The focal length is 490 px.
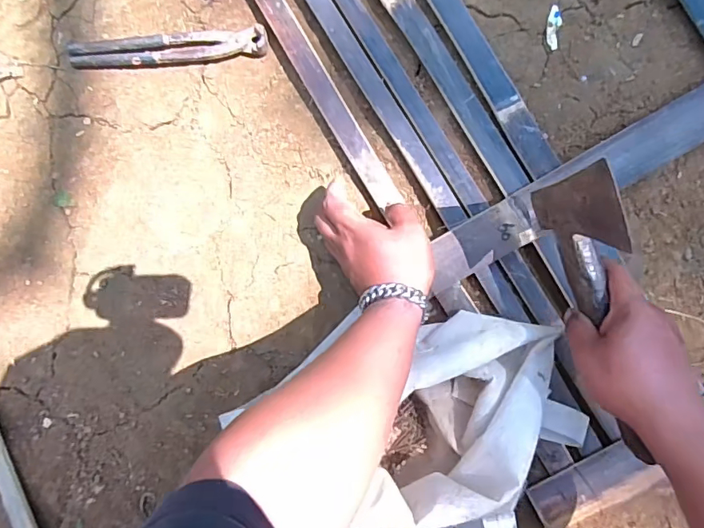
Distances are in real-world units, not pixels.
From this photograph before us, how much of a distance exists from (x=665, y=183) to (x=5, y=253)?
2.417 ft

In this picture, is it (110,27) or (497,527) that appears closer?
(497,527)

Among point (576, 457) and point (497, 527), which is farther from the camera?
point (576, 457)

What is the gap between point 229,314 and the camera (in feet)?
1.766

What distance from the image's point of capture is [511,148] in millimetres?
514

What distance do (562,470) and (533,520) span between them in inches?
2.52

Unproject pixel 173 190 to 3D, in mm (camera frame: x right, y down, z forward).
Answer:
(-199, -82, 547)

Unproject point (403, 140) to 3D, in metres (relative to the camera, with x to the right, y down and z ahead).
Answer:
(0.055, -0.131, 0.516)

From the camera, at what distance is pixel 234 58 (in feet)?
1.816

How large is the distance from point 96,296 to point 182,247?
0.376 feet

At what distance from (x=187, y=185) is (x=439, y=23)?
328mm

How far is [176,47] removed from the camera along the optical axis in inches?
21.50

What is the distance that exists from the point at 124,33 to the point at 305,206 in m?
0.289

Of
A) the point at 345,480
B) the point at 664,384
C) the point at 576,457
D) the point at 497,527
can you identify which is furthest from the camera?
the point at 576,457

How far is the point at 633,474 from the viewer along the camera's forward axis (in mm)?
490

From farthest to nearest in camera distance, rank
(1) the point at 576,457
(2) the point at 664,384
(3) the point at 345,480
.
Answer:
(1) the point at 576,457 > (2) the point at 664,384 > (3) the point at 345,480

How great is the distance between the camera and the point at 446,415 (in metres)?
0.483

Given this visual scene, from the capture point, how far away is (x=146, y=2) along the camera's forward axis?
0.560m

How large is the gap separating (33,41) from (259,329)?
1.379 feet

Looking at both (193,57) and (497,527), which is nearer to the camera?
(497,527)

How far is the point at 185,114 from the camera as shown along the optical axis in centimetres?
55.1

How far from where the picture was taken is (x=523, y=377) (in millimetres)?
451

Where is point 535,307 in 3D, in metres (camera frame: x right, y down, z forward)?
(0.191, 0.045, 0.509)
